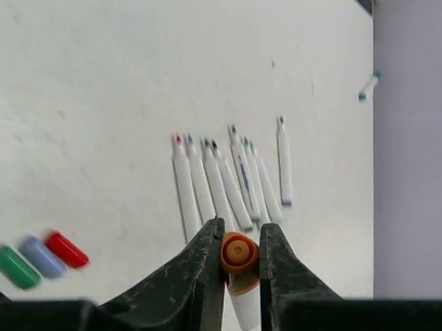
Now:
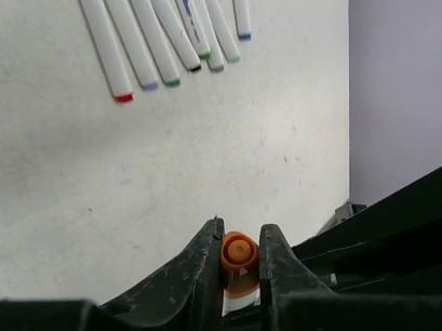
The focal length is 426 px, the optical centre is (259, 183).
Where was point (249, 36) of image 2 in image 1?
[290, 204]
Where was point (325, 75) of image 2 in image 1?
[352, 233]
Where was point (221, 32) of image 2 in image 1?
[269, 202]
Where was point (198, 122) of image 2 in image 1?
hidden
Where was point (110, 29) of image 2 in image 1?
[194, 203]
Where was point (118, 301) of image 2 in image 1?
on the gripper
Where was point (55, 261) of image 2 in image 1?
out of view
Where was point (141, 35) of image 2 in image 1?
[213, 206]
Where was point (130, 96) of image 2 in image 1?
hidden
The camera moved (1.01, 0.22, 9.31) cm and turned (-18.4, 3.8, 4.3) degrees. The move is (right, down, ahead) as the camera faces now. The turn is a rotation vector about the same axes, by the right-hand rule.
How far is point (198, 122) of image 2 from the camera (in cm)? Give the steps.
Match in image 1: hidden, so can't triangulate
Depth by eye ≈ 38.7 cm
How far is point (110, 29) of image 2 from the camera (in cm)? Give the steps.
Match in image 1: (194, 203)
Lens distortion: small
With the camera's turn undone = (194, 203) rotated by (18.4, -3.8, -4.3) degrees = (158, 69)
Parallax in x = 158 - 110 = 48 px
Pixels from centre = 158 - 259 = -101 px
Depth = (focal length * move right - pixels from centre * move ahead) / parallax = (426 * 1.01 - (-101) * 9.31) / 48 = (430.26 - (-940.31)) / 48 = 1370.57 / 48 = 28.6 cm
